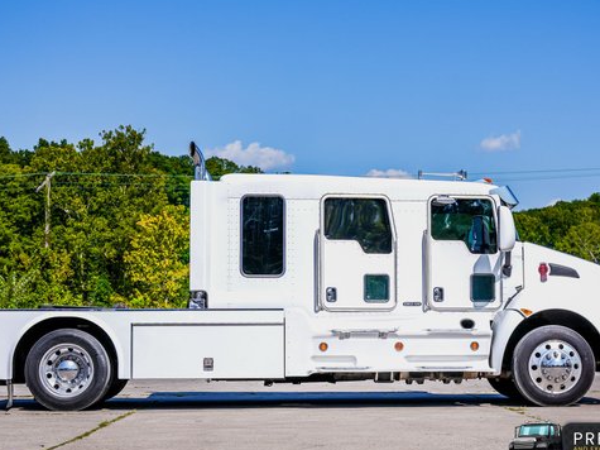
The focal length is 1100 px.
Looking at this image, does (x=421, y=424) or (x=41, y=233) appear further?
(x=41, y=233)

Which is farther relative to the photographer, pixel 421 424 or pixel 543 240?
pixel 543 240

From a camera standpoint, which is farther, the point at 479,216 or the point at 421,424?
the point at 479,216

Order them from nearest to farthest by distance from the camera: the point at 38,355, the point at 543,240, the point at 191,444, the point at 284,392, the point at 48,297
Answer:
the point at 191,444, the point at 38,355, the point at 284,392, the point at 48,297, the point at 543,240

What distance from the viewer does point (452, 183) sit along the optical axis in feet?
44.9

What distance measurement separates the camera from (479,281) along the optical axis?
1345cm

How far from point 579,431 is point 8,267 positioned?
7125 centimetres

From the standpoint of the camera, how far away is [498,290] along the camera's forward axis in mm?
13457

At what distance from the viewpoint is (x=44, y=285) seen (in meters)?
61.2

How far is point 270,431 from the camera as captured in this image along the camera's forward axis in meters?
10.4

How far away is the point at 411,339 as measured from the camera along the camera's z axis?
1324cm

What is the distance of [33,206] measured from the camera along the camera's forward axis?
254ft

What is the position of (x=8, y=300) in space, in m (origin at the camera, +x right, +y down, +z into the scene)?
(-10.72, 2.76, 40.39)

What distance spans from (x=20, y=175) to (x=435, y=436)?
70.5m

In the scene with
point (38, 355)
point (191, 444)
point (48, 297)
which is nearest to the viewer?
point (191, 444)

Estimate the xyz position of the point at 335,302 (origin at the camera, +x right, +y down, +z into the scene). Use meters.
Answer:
(0.43, 0.94, 13.21)

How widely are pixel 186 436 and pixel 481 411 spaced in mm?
4044

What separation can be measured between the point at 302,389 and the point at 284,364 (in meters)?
4.87

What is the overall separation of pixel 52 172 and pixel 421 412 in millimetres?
65833

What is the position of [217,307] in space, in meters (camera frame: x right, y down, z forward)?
(-0.99, 1.00, 13.21)

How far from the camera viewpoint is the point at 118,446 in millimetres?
9222

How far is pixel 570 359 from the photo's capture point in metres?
13.3

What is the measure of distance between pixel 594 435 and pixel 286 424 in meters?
5.84
